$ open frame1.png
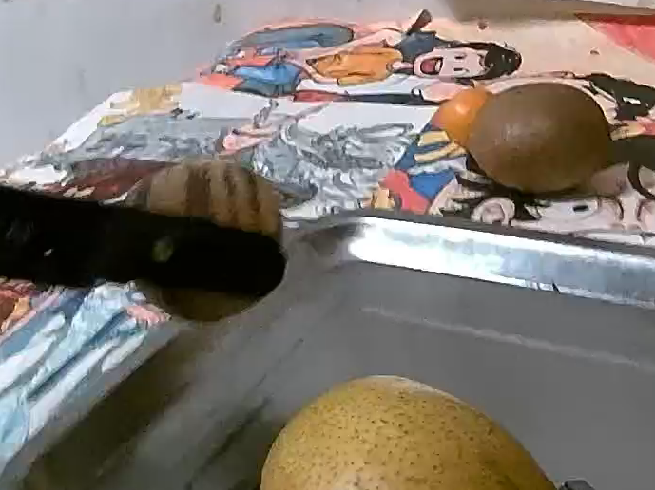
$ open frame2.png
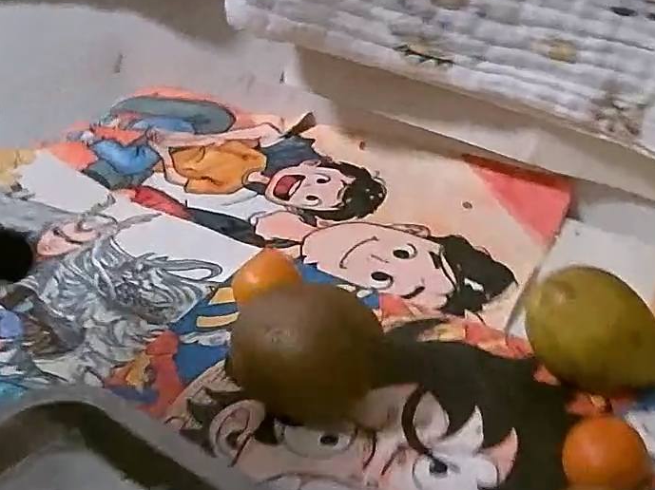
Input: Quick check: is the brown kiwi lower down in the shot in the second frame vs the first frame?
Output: yes
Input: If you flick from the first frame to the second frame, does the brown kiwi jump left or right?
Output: left
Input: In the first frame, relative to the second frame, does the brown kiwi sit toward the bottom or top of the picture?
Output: top
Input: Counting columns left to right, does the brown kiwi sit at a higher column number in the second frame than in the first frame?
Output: no
